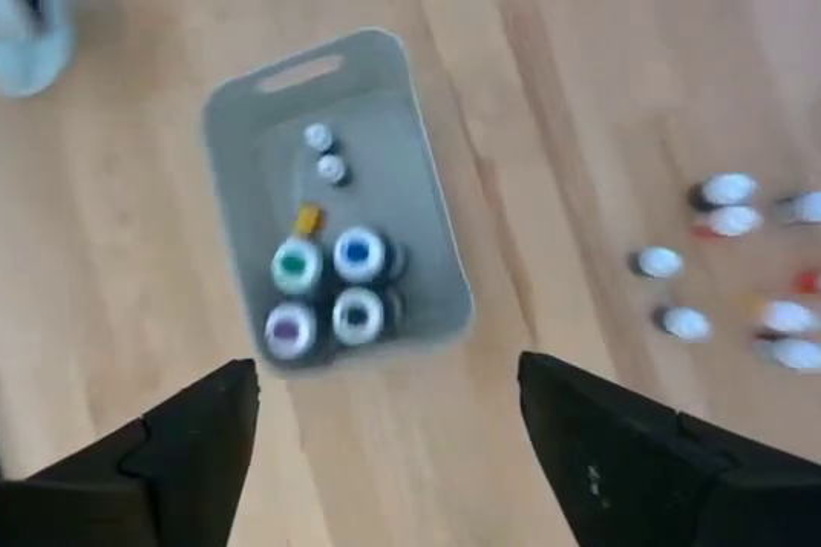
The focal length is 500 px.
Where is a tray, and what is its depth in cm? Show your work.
Position in the image: (420, 169)
Endpoints: (226, 235), (436, 177)
Span in pixels = √((436 − 226)² + (235 − 177)²) = 218 px
Real span ≈ 15.3 cm
Distance from the camera = focal length × real span / span in pixels = 500 × 15.3 / 218 = 35.1 cm
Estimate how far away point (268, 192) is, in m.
0.38
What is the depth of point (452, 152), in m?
0.35
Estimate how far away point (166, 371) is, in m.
0.41
